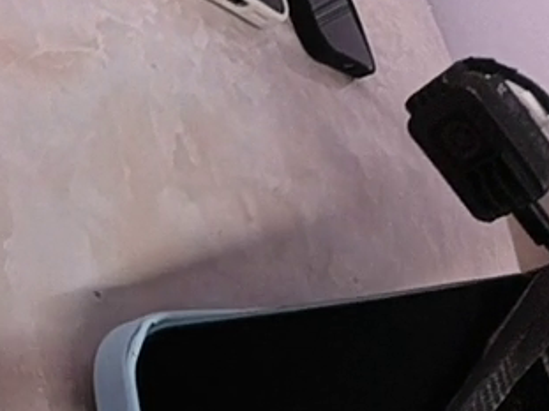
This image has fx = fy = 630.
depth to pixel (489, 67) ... 21.4 cm
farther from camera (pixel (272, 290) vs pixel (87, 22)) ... pixel (272, 290)
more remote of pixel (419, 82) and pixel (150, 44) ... pixel (419, 82)
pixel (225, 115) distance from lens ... 22.2 cm
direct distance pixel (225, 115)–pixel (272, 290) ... 6.4 cm
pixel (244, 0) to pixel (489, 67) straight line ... 10.4 cm
